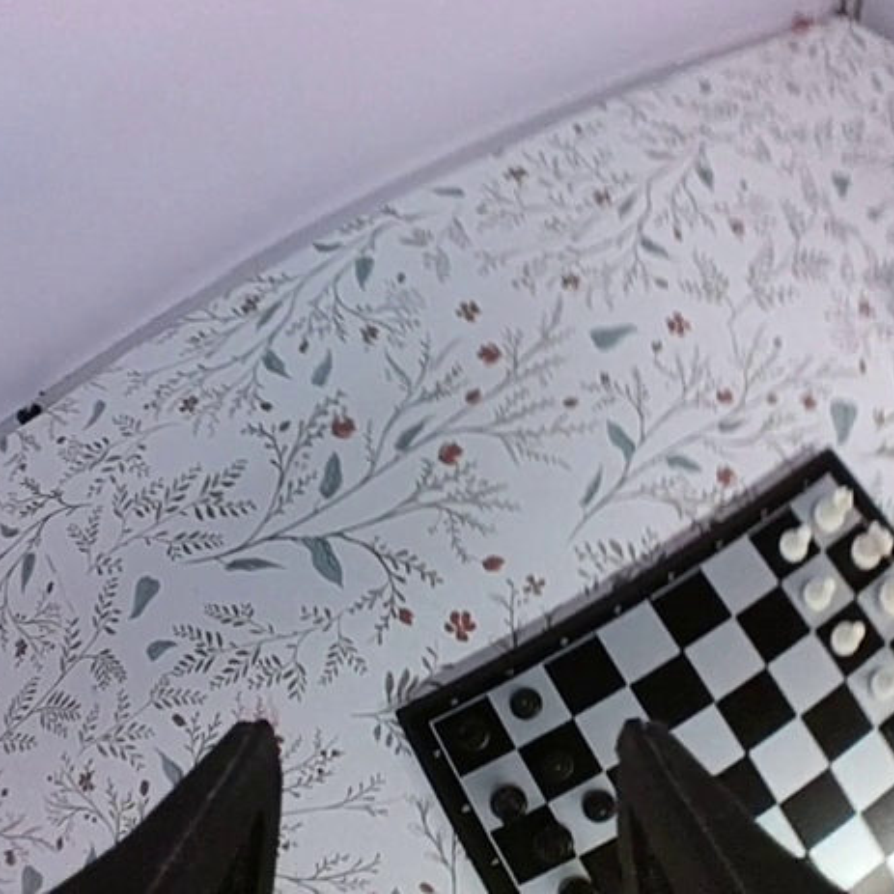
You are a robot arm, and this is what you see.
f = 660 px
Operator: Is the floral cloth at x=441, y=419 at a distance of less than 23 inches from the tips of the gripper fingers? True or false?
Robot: True
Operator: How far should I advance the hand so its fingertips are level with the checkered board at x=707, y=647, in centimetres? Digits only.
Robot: 16.1
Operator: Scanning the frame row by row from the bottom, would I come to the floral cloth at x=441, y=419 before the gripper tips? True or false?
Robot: False
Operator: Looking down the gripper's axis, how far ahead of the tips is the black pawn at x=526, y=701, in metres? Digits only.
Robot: 0.153
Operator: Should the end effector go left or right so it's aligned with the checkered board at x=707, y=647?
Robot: right
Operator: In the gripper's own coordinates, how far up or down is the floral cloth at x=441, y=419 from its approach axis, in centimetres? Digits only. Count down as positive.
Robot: 8.9
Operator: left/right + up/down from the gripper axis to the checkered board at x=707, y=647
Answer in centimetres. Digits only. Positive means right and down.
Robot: 13.0, 14.4
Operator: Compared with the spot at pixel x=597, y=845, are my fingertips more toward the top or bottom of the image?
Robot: Top
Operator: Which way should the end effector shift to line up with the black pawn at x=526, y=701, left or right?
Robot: right
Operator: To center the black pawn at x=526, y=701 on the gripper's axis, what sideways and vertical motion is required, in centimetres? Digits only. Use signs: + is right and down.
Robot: 3.8, 16.8
